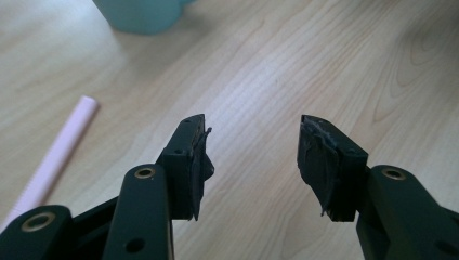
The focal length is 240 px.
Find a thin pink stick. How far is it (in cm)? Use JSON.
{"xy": [36, 192], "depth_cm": 14.9}
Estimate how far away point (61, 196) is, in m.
0.149
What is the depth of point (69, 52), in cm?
18.5
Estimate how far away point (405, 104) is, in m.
0.200
